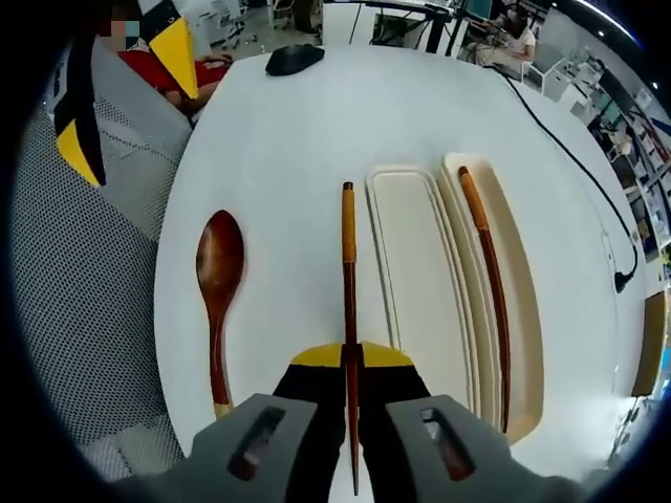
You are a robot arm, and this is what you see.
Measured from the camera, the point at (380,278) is 14.2 cm away.
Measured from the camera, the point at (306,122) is 19.5 cm away.
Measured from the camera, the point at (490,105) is 24.3 cm away.
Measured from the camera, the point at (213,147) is 18.4 cm away.
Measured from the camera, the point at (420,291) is 13.9 cm away.
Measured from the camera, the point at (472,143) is 19.8 cm away.
